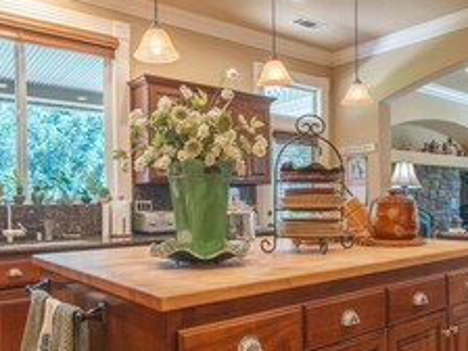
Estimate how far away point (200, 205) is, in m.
1.645
